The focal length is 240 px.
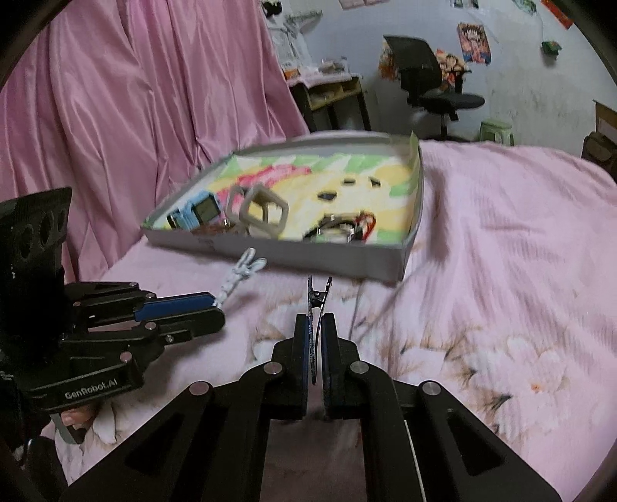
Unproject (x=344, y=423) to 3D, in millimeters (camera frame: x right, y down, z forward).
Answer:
(18, 82, 99)

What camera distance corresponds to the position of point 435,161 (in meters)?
0.278

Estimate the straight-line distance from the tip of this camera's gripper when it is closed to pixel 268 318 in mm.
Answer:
46

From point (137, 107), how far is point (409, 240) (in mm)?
751

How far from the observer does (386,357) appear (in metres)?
0.111

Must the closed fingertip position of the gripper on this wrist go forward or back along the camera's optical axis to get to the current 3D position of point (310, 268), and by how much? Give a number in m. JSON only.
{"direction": "forward", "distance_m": 0.056}

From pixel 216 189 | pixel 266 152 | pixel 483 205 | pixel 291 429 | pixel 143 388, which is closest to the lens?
pixel 291 429

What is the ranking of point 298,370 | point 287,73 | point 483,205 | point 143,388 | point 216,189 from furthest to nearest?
point 287,73 > point 216,189 > point 483,205 > point 143,388 > point 298,370

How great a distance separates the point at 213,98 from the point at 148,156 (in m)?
0.455

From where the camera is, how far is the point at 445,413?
0.051 meters

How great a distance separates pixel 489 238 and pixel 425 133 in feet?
6.452

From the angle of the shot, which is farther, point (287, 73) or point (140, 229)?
point (287, 73)

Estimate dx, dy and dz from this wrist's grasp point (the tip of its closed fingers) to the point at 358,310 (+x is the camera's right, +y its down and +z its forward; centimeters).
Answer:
(3.0, -0.4, 2.2)

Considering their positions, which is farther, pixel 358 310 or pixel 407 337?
pixel 358 310

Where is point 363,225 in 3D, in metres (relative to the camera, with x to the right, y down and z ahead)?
(0.047, -0.031, 0.204)

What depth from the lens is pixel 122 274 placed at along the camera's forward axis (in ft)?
0.853

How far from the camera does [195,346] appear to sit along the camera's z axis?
0.152 m

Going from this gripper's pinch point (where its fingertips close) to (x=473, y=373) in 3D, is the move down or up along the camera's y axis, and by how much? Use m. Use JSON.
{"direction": "down", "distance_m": 0.025}

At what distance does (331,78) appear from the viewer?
3.205ft

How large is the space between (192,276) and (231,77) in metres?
1.007

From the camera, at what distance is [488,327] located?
0.113m

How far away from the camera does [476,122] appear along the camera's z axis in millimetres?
1283

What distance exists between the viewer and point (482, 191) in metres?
0.193

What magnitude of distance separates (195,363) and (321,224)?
161 mm

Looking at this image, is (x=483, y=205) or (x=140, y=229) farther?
(x=140, y=229)

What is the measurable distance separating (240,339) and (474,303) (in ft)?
0.534

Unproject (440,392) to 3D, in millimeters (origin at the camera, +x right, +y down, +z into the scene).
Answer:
(43, 43, 60)
